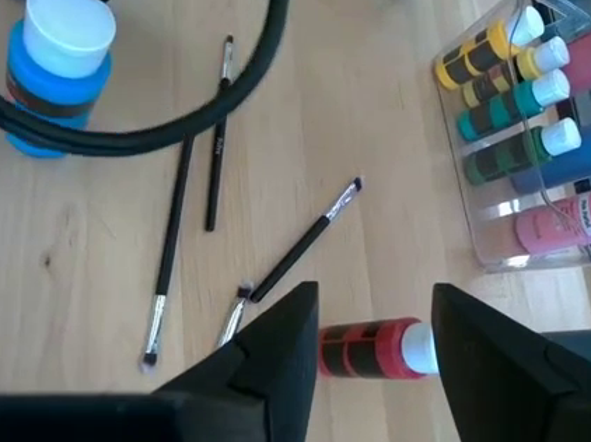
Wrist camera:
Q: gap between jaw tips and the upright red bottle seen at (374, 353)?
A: 152 mm
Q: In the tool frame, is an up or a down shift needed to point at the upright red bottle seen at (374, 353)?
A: down
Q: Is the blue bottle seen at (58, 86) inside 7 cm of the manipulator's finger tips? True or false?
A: false
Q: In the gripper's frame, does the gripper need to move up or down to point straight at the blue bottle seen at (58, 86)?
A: up
